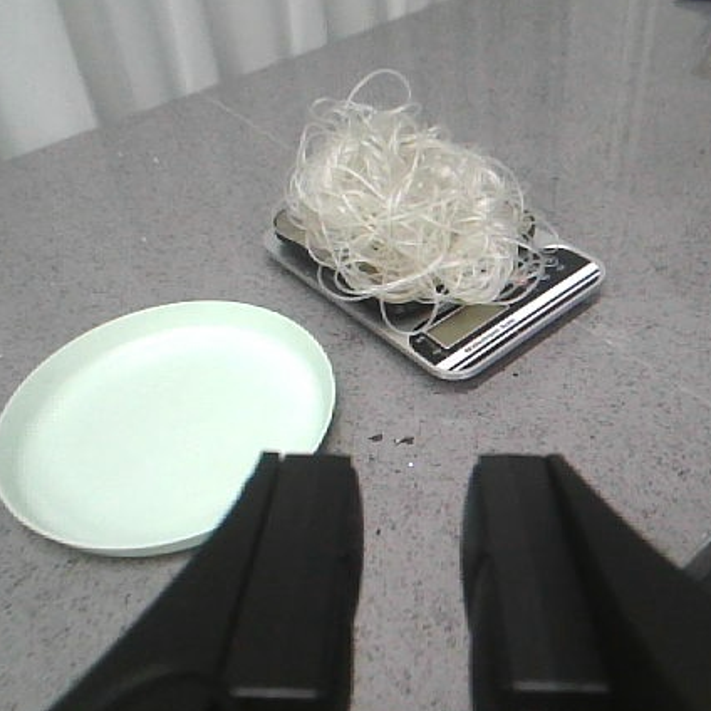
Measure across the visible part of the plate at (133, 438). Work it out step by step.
Actual span: about 17.9 cm
Edge pixels: (29, 526), (286, 319)
Span in the image = sqrt((286 - 29)^2 + (526 - 319)^2) = 330 px
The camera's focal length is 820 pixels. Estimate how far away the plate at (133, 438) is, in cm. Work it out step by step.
Depth = focal length * actual span / span in the image = 820 * 17.9 / 330 = 44.5 cm
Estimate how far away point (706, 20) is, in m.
0.89
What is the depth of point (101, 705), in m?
0.07
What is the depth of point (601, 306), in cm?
53.3
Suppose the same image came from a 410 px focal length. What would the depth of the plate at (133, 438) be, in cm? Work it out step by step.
Depth = focal length * actual span / span in the image = 410 * 17.9 / 330 = 22.2 cm
